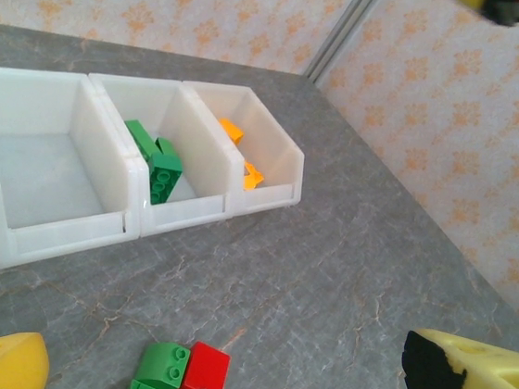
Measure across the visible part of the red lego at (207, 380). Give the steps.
Real span: about 3.3 cm
Edge pixels: (186, 372), (224, 386)
Apparent span = sqrt((224 - 186)^2 + (386 - 372)^2) = 40 px
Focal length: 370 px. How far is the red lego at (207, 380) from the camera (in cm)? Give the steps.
Depth = focal length * real span / apparent span = 370 * 3.3 / 40 = 30.5 cm
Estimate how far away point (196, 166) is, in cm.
44.8
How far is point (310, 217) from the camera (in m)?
0.534
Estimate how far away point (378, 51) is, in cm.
81.0
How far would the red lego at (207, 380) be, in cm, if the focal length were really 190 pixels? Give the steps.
Depth = focal length * real span / apparent span = 190 * 3.3 / 40 = 15.7 cm
